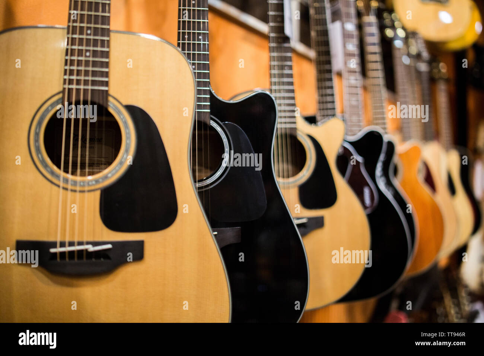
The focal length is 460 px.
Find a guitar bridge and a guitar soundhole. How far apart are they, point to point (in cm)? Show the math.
Guitar bridge: pixel (83, 255), depth ~ 58.4 cm
Guitar soundhole: pixel (90, 143), depth ~ 61.4 cm
Difference across the image ~ 14.4 cm
Depth difference = 61.4 - 58.4 = 3.0 cm
Total distance = sqrt(difference across the image**2 + depth difference**2) = sqrt(14.4**2 + 3.0**2) = 14.7 cm
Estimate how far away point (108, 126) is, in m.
0.619
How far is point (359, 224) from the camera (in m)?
0.833
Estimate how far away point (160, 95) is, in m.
0.626
